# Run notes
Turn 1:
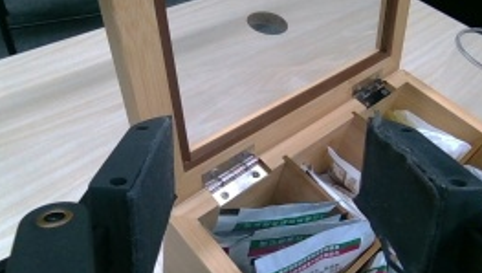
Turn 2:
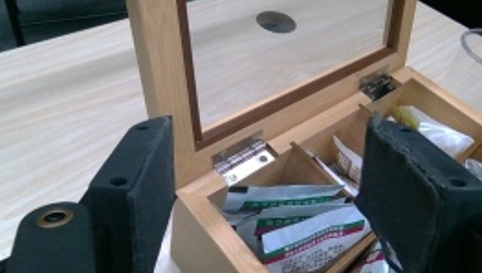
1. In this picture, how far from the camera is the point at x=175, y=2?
Around 16.8 cm
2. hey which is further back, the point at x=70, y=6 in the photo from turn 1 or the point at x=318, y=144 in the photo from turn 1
The point at x=70, y=6 in the photo from turn 1
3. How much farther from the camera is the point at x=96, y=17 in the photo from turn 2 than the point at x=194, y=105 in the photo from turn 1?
128.2 cm
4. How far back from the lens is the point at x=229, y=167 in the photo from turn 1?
Around 22.6 cm
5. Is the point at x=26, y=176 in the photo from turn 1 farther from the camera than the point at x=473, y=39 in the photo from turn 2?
No
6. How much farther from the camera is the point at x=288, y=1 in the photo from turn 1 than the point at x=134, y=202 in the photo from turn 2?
14.6 cm
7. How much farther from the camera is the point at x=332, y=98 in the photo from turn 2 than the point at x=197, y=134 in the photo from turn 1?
6.8 cm
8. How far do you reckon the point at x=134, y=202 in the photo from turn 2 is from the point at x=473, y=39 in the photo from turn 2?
Around 36.9 cm
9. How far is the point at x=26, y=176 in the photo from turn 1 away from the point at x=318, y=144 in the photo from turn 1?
Around 21.1 cm
